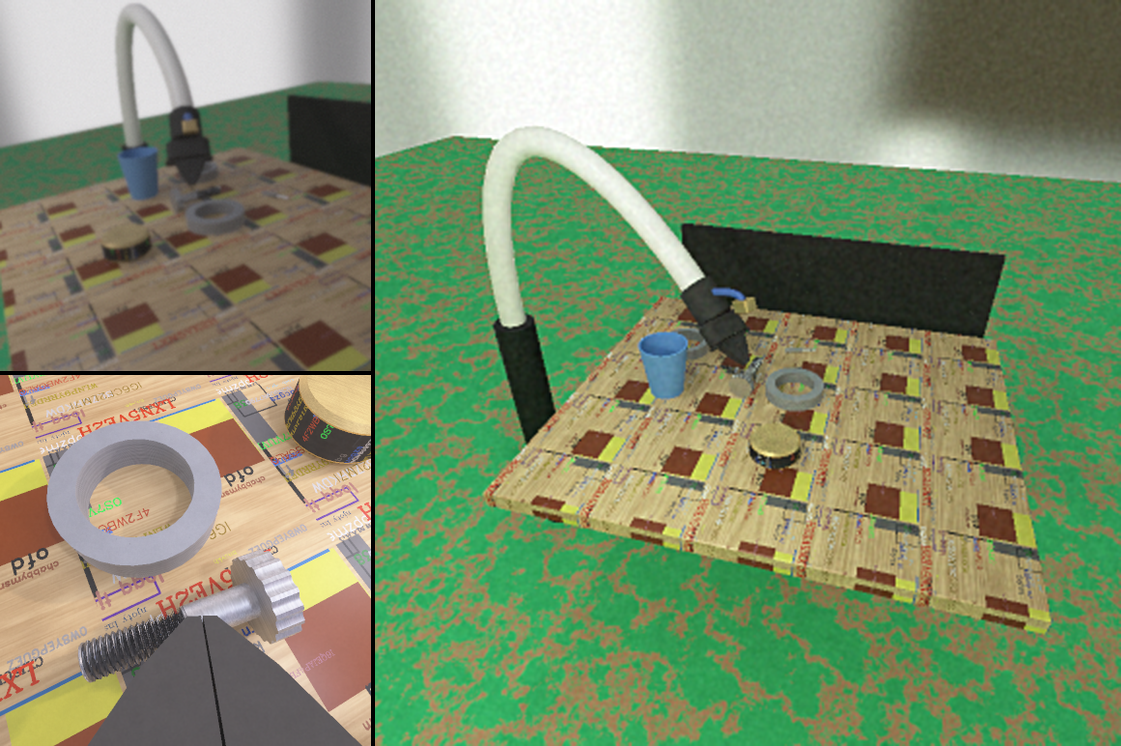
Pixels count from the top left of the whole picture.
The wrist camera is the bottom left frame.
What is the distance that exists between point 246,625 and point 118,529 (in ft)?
0.35

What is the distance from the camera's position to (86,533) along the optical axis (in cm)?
14.1

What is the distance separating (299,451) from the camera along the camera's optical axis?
199 millimetres

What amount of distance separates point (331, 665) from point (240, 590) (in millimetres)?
76

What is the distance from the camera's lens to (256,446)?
0.656ft

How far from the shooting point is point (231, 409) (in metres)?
0.21

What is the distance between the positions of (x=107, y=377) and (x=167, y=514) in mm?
159

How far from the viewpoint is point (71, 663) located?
0.452 ft

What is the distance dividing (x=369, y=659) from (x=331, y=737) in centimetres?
11.9

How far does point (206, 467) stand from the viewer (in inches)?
6.32

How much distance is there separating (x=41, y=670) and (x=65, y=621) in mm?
28

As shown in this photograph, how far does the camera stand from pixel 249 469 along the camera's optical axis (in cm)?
19.1

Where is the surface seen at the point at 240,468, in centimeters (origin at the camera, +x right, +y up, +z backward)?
(4.4, 7.3, -19.1)

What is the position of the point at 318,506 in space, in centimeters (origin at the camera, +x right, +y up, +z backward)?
(9.9, 4.1, -18.1)

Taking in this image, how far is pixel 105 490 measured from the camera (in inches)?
7.09

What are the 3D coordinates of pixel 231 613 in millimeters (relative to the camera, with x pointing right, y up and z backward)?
(22, -26, -118)

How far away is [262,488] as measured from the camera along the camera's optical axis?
18.5 cm
